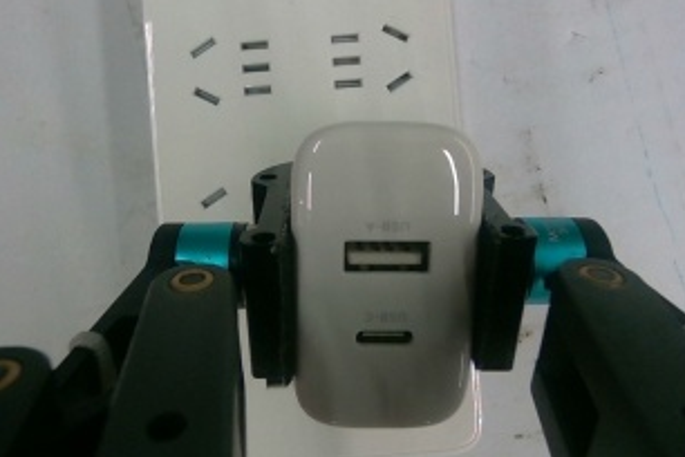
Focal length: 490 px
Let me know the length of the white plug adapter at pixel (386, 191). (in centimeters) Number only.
6
